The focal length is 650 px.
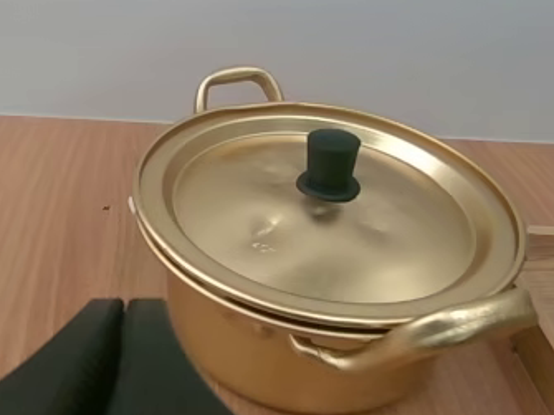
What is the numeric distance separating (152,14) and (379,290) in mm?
279

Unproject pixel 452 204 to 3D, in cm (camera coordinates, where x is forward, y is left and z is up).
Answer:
(30.8, -7.9, 0.2)

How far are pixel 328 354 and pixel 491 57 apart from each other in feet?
1.077

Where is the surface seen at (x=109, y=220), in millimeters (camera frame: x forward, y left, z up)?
(374, 99, -8)

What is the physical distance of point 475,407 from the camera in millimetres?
298

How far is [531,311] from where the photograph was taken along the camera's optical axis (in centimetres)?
21.9

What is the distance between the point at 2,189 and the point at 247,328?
0.223 meters

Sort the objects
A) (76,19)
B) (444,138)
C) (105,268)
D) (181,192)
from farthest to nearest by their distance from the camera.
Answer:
1. (444,138)
2. (76,19)
3. (105,268)
4. (181,192)

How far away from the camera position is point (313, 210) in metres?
0.273

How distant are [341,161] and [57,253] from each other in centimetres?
16.8

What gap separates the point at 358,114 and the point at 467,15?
161 millimetres

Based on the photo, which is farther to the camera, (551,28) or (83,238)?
(551,28)

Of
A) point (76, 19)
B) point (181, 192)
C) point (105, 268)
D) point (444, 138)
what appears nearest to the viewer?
point (181, 192)

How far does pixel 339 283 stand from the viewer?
0.806 feet

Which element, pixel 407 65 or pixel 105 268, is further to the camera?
pixel 407 65

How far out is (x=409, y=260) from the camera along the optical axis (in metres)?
0.261

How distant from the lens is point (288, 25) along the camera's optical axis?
1.480ft

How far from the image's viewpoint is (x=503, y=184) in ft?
1.540

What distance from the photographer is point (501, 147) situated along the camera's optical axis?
51.5 cm

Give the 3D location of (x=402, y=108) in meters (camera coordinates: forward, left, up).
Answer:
(0.499, -0.094, 0.076)

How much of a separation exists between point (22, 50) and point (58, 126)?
0.061m

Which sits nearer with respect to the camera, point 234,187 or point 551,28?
point 234,187

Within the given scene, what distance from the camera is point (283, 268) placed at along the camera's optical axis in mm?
249
